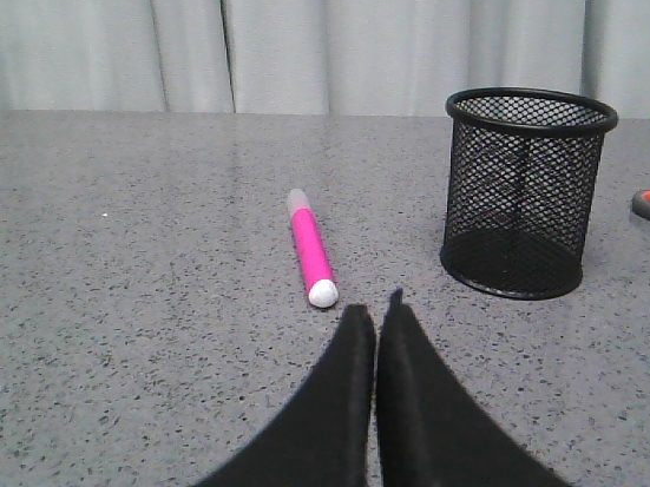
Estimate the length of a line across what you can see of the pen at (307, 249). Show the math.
Real size ≈ 1.7 cm
Opposite edges: (296, 252), (323, 245)
Size in pixels = sqrt((323 - 296)^2 + (252 - 245)^2) = 28 px
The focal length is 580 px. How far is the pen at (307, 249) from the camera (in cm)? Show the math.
Depth = focal length * real size / size in pixels = 580 * 1.7 / 28 = 35.2 cm
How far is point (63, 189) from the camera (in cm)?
43.2
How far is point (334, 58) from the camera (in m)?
0.666
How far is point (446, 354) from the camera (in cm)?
26.7
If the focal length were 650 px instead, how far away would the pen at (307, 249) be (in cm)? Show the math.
Depth = focal length * real size / size in pixels = 650 * 1.7 / 28 = 39.5 cm
